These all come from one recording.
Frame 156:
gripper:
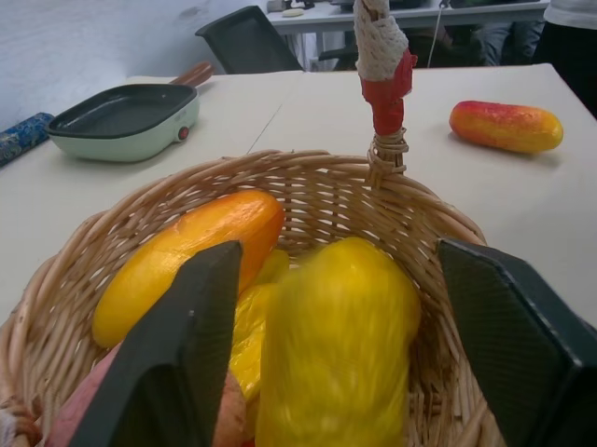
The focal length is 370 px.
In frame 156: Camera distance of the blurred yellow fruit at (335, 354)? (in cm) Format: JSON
{"result_cm": 13.0}

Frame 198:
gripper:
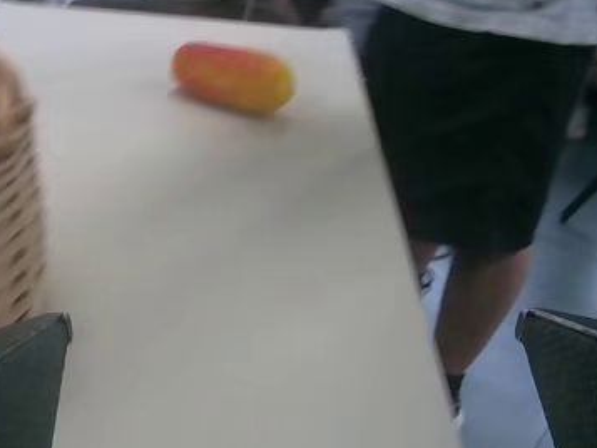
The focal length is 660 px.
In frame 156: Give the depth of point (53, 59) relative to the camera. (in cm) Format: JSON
{"result_cm": 61.8}

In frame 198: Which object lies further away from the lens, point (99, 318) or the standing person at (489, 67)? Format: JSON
{"result": "standing person at (489, 67)"}

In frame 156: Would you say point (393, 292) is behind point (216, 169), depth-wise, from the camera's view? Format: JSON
{"result": false}

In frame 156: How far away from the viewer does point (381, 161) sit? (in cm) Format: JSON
{"result_cm": 19.6}

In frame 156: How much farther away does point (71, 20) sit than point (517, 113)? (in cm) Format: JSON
{"result_cm": 26.0}

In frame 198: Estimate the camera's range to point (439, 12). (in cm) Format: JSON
{"result_cm": 88.2}

